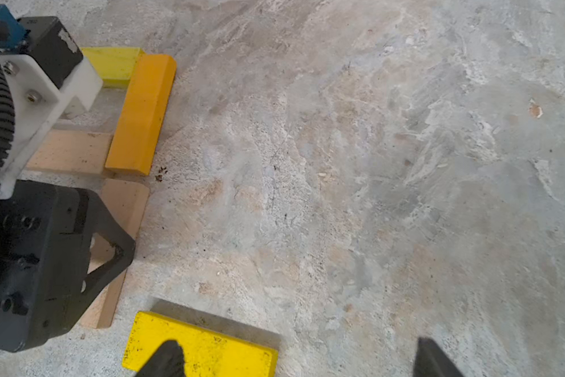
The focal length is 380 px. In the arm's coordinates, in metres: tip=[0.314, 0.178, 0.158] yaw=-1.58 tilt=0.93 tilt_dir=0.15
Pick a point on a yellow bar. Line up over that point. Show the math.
Yellow bar: at (112, 60)
Going straight down, the gripper lands at: (346, 344)
Offset right in the picture ≈ -0.185 m
Offset up in the picture ≈ 0.198 m
Picture right, in the arm's axes = (cos(yaw), sin(yaw)) = (cos(-1.58), sin(-1.58)) = (-0.009, -1.000)
Picture up, in the arm's axes = (-sin(yaw), cos(yaw)) = (1.000, -0.009)
Move = offset right * picture right + offset up * picture up = -0.185 * (-0.009, -1.000) + 0.198 * (1.000, -0.009) = (0.200, 0.183) m
Goal = tip + move = (0.314, 0.178) + (0.200, 0.183) = (0.514, 0.361) m
Distance to move = sqrt(0.200^2 + 0.183^2) = 0.271 m
Lined up before the move (within 0.02 m)? 0.271 >= 0.02, so no
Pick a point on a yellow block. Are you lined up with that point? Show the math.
Yellow block: at (226, 364)
Going straight down, the gripper lands at: (346, 344)
Offset right in the picture ≈ -0.069 m
Offset up in the picture ≈ -0.011 m
Picture right, in the arm's axes = (cos(yaw), sin(yaw)) = (cos(-1.58), sin(-1.58)) = (-0.009, -1.000)
Picture up, in the arm's axes = (-sin(yaw), cos(yaw)) = (1.000, -0.009)
Move = offset right * picture right + offset up * picture up = -0.069 * (-0.009, -1.000) + (-0.011) * (1.000, -0.009) = (-0.010, 0.069) m
Goal = tip + move = (0.314, 0.178) + (-0.010, 0.069) = (0.304, 0.247) m
Distance to move = sqrt((-0.010)^2 + 0.069^2) = 0.070 m
Lined up (within 0.02 m)? 0.070 >= 0.02, so no
